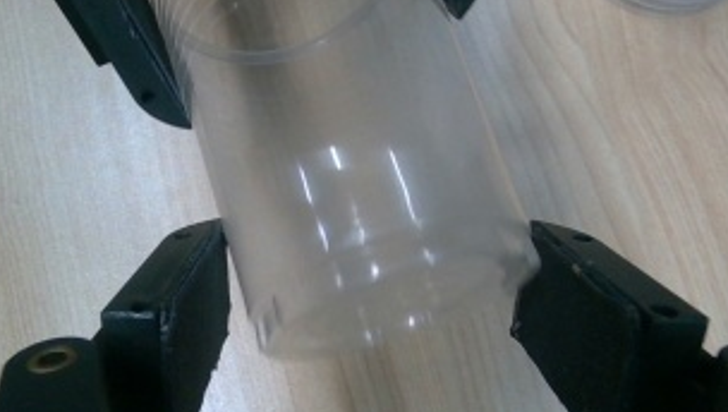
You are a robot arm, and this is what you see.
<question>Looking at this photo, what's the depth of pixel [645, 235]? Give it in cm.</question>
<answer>20.1 cm</answer>
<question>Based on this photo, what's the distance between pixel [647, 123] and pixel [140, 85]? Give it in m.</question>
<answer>0.186 m</answer>
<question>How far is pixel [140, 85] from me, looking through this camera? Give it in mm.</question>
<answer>107 mm</answer>
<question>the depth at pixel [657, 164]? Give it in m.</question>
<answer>0.207 m</answer>
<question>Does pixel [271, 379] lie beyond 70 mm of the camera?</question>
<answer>yes</answer>
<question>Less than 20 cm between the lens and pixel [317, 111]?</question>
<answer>yes</answer>
